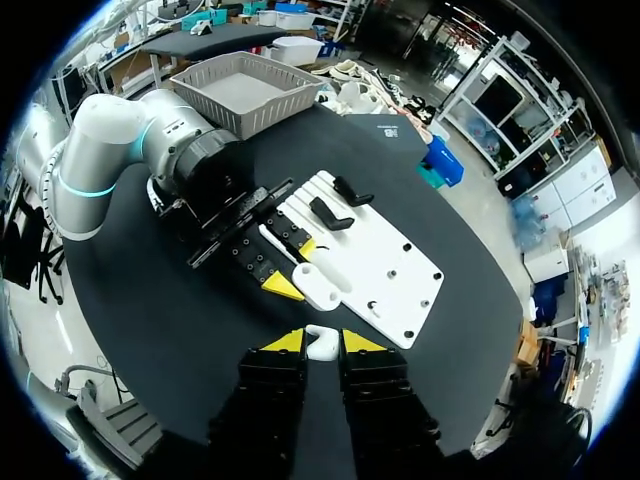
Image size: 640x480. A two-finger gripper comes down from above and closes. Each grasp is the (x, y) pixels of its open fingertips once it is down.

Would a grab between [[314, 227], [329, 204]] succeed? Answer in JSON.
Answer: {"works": true}

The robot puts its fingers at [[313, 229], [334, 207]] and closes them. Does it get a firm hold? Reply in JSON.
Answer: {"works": true}

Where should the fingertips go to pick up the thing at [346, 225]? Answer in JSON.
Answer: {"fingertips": [[319, 229], [335, 211]]}

